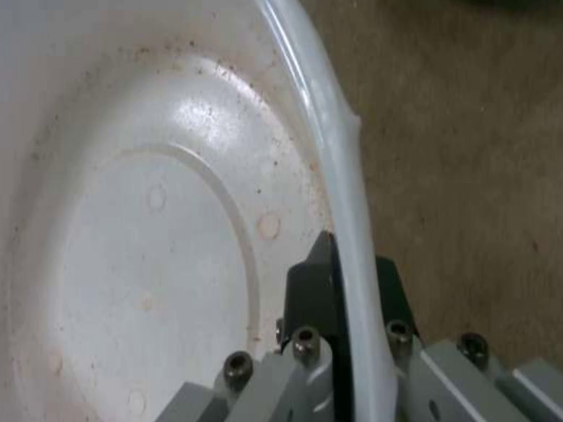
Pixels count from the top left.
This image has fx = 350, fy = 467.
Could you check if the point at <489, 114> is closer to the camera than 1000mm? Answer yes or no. yes
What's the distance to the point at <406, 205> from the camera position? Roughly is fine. 27in
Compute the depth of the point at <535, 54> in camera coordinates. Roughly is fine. 22in
